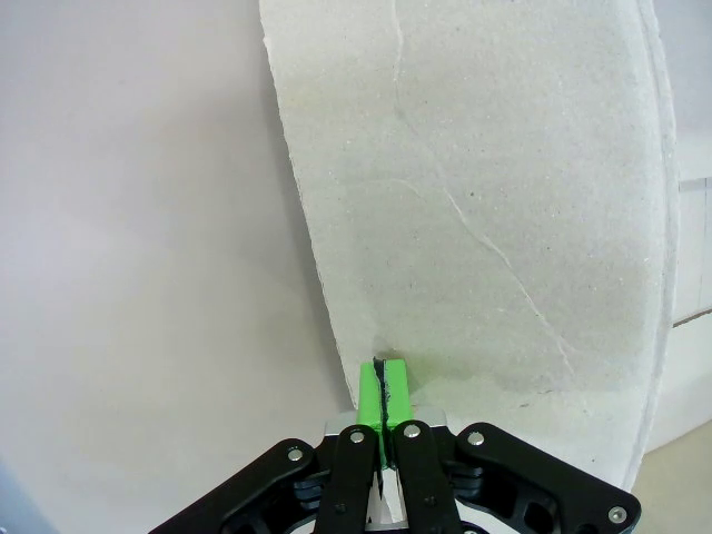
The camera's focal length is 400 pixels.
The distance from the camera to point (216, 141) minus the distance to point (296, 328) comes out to -31 mm.
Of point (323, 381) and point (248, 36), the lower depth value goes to point (248, 36).
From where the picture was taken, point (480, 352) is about 149 mm away.
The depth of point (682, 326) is 203 mm.
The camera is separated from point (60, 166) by 170 mm.
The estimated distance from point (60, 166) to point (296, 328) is 157 mm.
